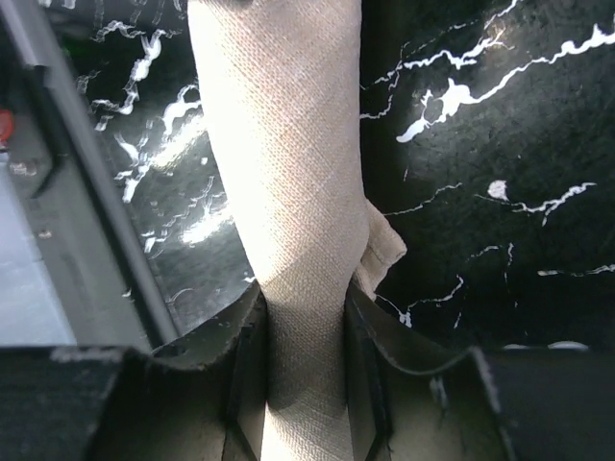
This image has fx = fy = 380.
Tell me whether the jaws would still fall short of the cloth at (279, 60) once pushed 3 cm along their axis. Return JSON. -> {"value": false}
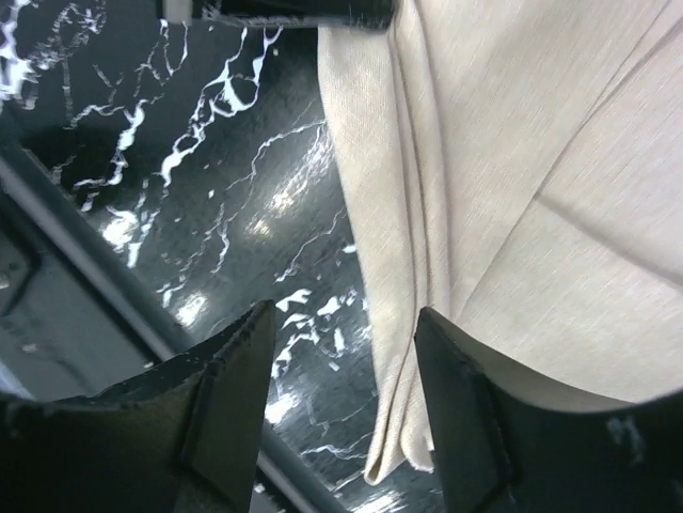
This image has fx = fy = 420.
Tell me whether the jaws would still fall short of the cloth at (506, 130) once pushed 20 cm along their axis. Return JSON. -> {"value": false}
